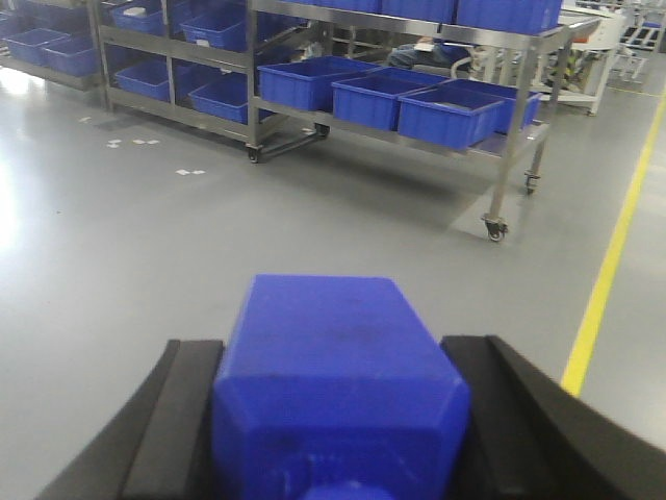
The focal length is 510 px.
deeper of the point at [456, 350] and the point at [72, 253]:
The point at [72, 253].
real distance the point at [456, 350] to the point at [160, 108]:
345 centimetres.
distance from camera to the point at [640, 210]:
263 centimetres.
the point at [107, 69] or the point at [289, 171] in front:
The point at [289, 171].
the point at [640, 210]–the point at [107, 69] distance:
329 centimetres.
the point at [160, 108]/the point at [262, 406] farther from lens:
The point at [160, 108].
